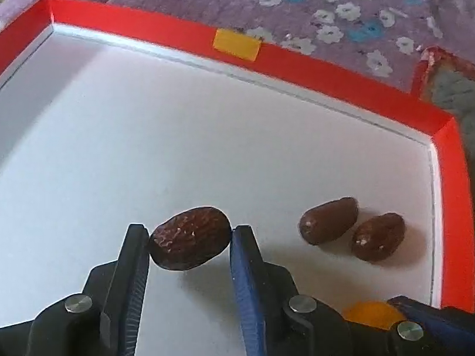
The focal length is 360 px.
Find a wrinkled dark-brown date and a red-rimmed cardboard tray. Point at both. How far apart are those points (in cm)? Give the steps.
Wrinkled dark-brown date: pixel (190, 247), depth ≈ 11.3 cm
Red-rimmed cardboard tray: pixel (451, 213), depth ≈ 14.2 cm
Gap across the image ≈ 12.9 cm
Depth gap = 14.2 - 11.3 = 2.9 cm
Distance = √(gap across the image² + depth gap²) = √(12.9² + 2.9²) = 13.2 cm
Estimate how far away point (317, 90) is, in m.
0.187
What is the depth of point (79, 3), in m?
0.196
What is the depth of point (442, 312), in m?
0.099
